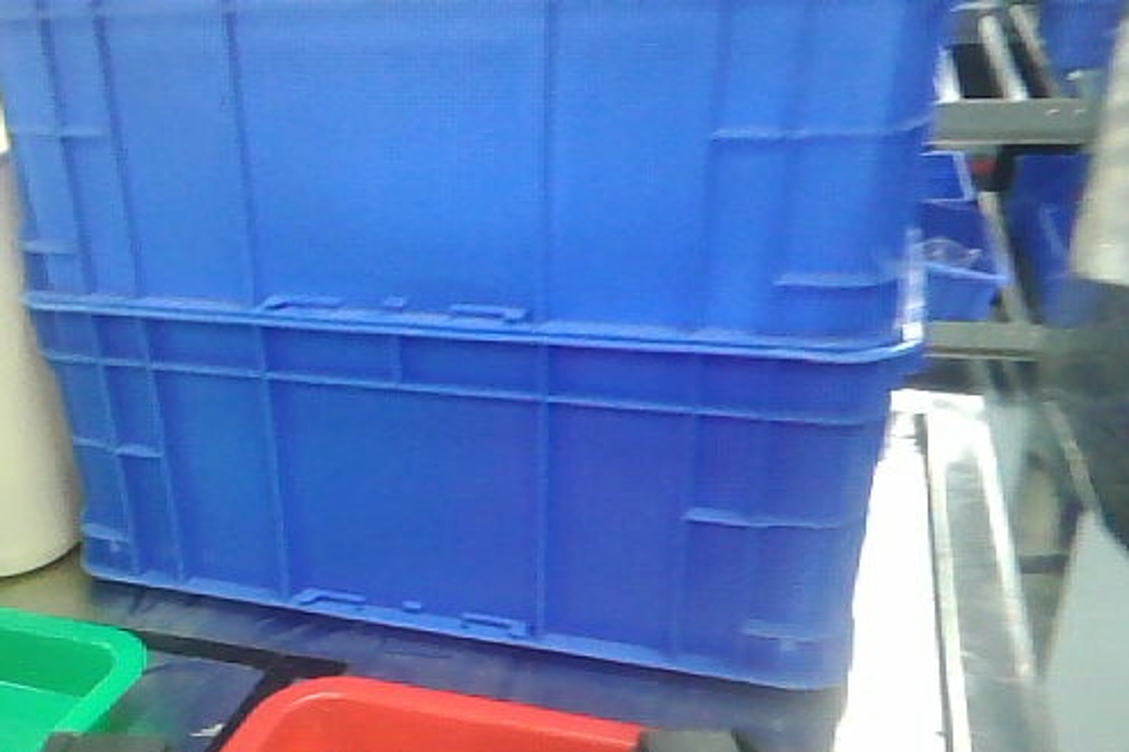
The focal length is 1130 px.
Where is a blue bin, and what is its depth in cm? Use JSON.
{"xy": [588, 165], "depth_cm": 43.9}
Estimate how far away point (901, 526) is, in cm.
60.9
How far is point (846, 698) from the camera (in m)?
0.50
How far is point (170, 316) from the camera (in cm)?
53.1
